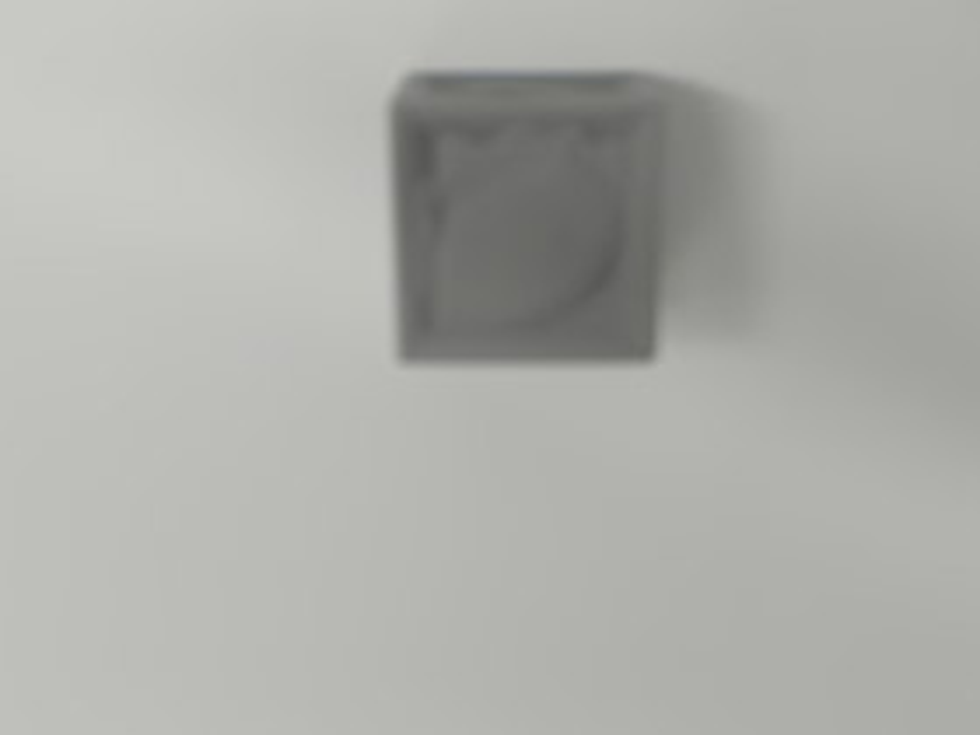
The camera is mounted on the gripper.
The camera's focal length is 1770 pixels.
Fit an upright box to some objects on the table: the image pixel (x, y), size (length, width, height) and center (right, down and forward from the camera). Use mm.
- gray cube: [526, 204]; [55, 52, 53]; [9, -35, 384] mm

